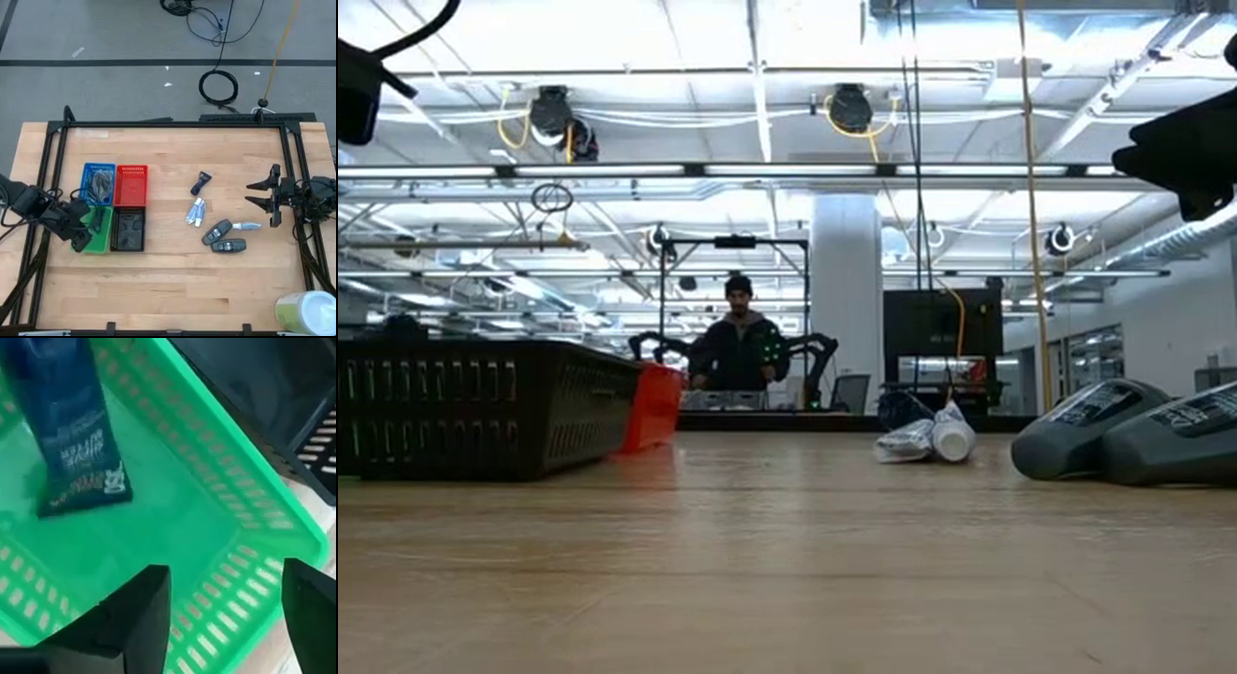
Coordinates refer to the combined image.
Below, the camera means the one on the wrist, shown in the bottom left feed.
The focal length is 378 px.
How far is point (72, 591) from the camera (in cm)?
19.4
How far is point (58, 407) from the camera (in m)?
0.140
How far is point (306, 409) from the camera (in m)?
0.234
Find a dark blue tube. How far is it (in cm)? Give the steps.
Position in the image: (63, 421)
Edge pixels: (22, 409), (100, 386)
Span in pixels = sqrt((100 - 22)^2 + (409 - 386)^2) = 81 px
True span: about 3.0 cm
Distance = focal length * true span / span in pixels = 378 * 3.0 / 81 = 14.0 cm
